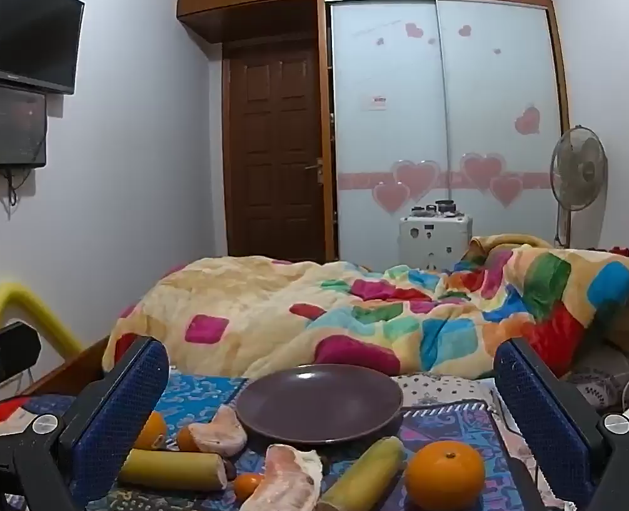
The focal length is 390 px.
The empty purple plate at pixel <319, 404> and the spot at pixel <409, 104>: which one is nearer to the camera? Answer in a sentence.
The empty purple plate at pixel <319, 404> is in front.
I'm trying to figure out if the pomelo segment at pixel <281, 491> or the spot at pixel <428, 281> is closer to the camera. Which? Answer in a sentence.
It looks like the pomelo segment at pixel <281, 491> is nearer.
Is it the case that the spot at pixel <322, 0> is closer to the camera than the spot at pixel <311, 252>? Answer yes or no.
Yes
Work out how far the spot at pixel <405, 168> is from the camera's viewpoint. Answer in a sentence.
I'd estimate 7.2 feet.
